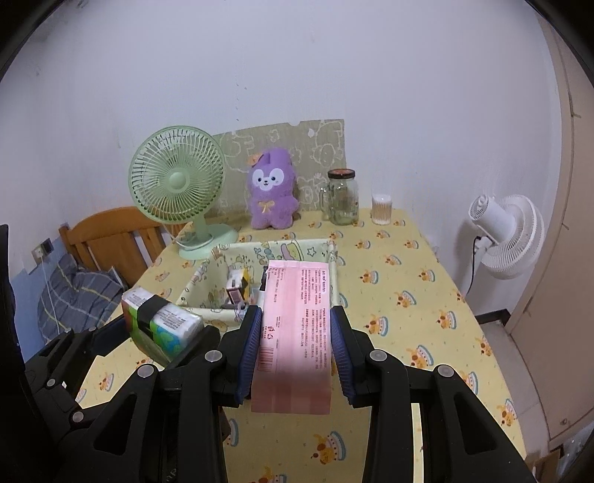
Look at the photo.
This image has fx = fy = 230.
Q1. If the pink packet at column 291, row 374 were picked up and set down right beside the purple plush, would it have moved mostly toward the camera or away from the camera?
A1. Away from the camera.

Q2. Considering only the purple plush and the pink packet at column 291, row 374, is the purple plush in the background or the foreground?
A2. The background.

